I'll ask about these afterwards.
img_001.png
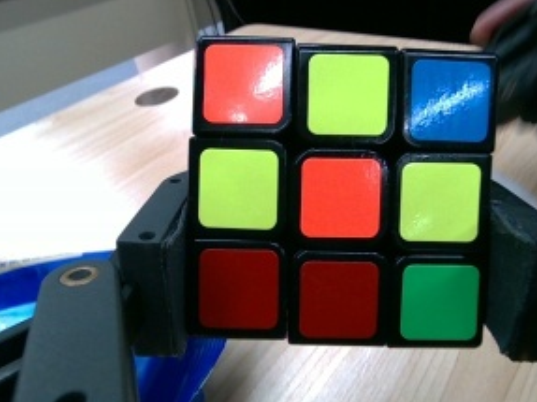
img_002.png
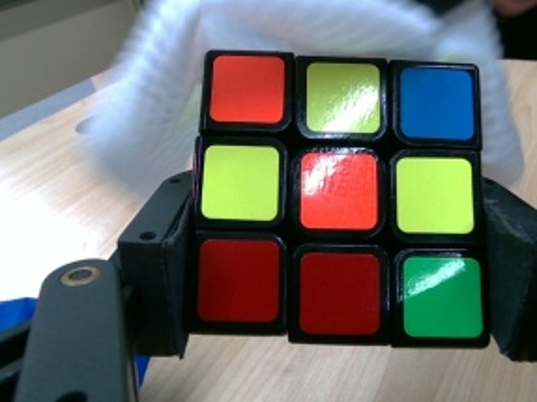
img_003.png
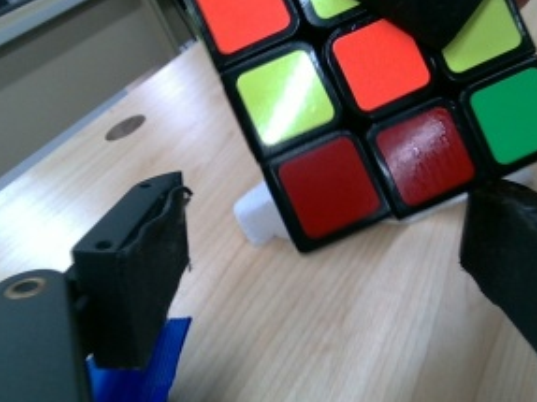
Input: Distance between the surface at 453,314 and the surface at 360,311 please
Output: Looks like 3.9 cm.
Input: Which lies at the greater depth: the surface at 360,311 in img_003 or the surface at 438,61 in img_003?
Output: I think the surface at 360,311 in img_003.
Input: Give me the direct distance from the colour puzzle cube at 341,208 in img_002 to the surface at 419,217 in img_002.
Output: That's roughly 1.5 cm.
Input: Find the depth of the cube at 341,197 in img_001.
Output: Approximately 7.9 cm.
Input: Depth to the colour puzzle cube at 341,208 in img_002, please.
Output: The depth is 8.0 cm.
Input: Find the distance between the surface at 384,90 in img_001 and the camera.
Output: About 7.7 cm.
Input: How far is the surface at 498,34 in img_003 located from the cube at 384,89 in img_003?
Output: approx 2.9 cm
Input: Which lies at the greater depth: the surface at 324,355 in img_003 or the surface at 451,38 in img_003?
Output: The surface at 324,355 in img_003 is the farther one.
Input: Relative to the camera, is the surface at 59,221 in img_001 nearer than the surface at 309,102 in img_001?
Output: no
